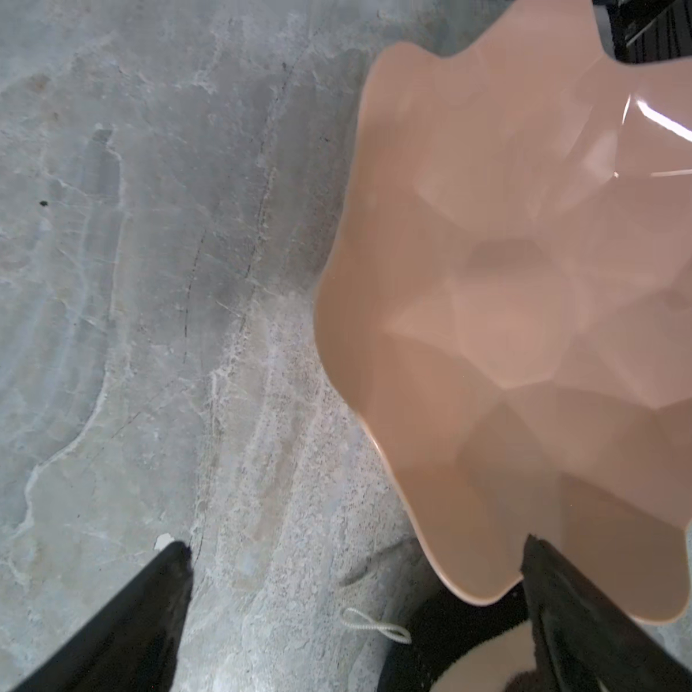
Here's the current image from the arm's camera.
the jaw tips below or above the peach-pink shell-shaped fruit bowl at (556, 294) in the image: below
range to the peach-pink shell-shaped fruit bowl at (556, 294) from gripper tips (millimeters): 217
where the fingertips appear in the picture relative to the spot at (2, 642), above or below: above
